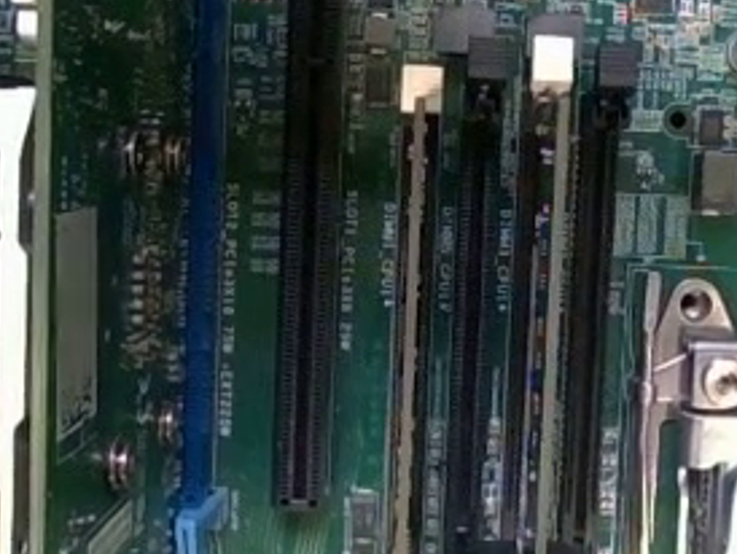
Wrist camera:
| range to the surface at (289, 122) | 18.1 centimetres |
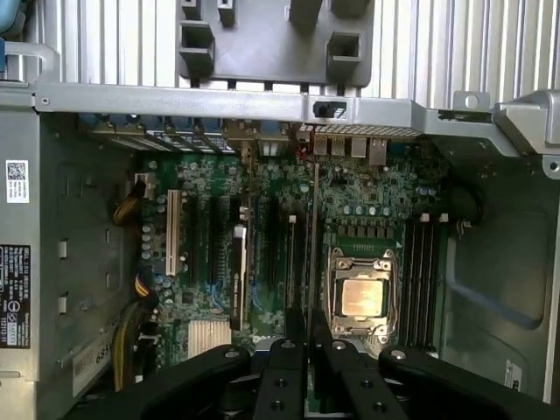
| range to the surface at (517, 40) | 38.2 centimetres |
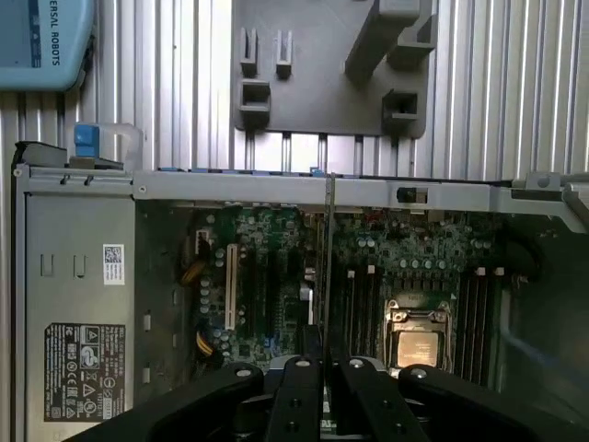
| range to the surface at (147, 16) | 37.5 centimetres |
